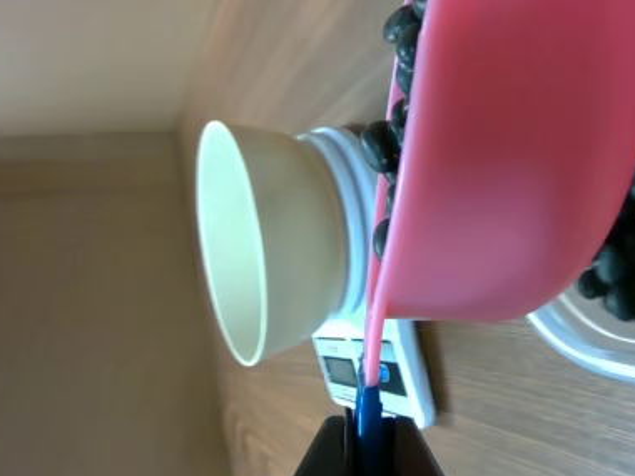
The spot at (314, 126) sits 47 centimetres from the camera.
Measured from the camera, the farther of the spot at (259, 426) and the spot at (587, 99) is the spot at (259, 426).
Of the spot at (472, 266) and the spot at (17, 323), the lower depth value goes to the spot at (472, 266).
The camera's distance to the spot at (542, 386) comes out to 26 centimetres.
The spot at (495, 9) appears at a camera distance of 7 centimetres.
